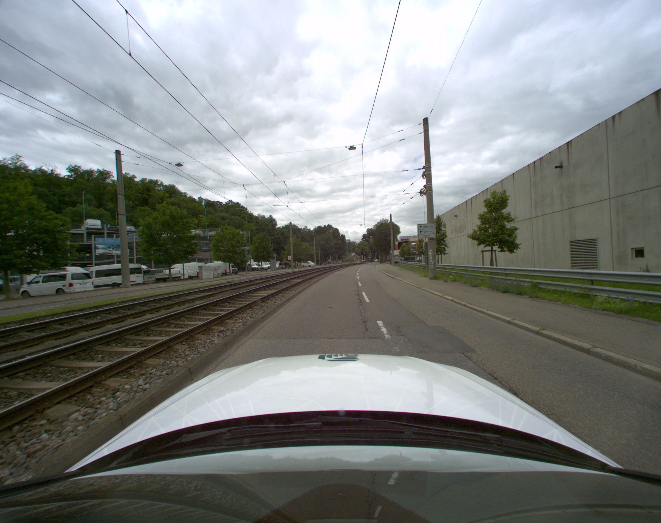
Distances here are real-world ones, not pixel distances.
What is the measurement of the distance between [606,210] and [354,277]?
16.2m

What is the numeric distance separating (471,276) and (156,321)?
1512cm

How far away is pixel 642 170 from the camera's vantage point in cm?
1018

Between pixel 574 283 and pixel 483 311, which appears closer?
pixel 483 311

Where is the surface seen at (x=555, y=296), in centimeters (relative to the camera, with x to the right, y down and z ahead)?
(696, 115, 783)

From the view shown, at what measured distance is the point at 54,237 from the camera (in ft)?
50.9

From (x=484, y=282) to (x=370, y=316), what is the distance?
26.3 ft

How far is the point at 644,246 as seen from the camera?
33.6 feet

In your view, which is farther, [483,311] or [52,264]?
[52,264]

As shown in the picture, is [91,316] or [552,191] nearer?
[91,316]

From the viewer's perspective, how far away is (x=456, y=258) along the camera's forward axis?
30.9 metres

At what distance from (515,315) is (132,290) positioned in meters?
23.5

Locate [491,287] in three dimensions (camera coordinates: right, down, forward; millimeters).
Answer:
(6815, 1191, 10794)

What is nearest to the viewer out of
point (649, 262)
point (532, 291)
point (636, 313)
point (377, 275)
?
point (636, 313)

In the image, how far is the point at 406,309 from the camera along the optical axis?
25.3 feet

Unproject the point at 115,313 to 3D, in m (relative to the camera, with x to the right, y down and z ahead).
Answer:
(-7.52, 1.81, 8.46)

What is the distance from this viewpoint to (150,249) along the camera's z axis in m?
25.2

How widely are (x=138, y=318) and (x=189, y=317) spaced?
2055 mm

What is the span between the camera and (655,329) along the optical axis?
4.57m

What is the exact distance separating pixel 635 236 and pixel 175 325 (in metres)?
17.7

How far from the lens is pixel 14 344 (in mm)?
4835

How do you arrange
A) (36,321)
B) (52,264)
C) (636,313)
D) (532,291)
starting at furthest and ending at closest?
1. (52,264)
2. (532,291)
3. (36,321)
4. (636,313)

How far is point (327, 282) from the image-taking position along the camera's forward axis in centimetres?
1801
